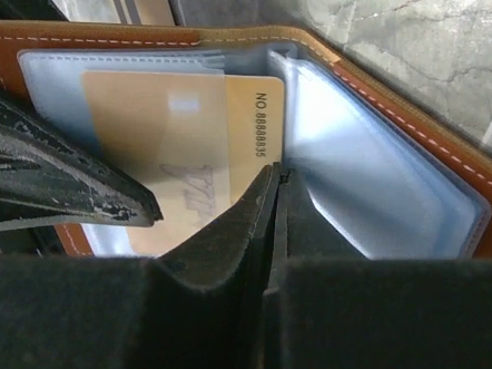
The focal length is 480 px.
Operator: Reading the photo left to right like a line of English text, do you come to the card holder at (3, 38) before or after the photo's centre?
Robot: before
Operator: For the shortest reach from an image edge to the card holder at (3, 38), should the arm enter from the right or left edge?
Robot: left
